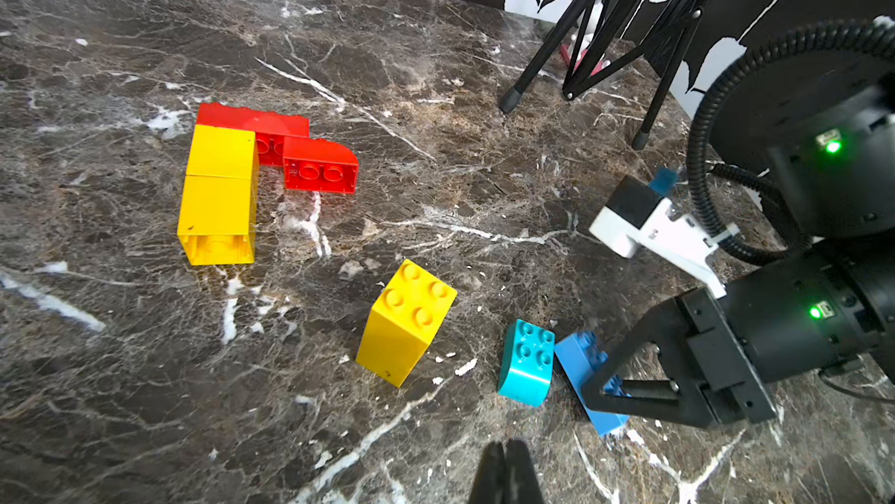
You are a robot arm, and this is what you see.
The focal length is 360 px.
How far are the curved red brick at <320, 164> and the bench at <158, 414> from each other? Roughly 161 millimetres
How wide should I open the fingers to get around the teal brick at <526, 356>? Roughly 35 millimetres
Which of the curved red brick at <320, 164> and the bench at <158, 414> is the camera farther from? The curved red brick
